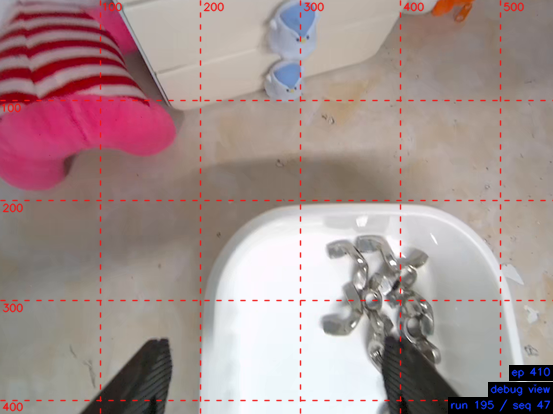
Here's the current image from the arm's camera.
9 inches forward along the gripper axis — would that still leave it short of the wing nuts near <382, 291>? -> No.
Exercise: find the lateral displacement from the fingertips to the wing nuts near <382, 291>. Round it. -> The arm's lateral step to align the jaws with the wing nuts near <382, 291> is 3 inches to the right.
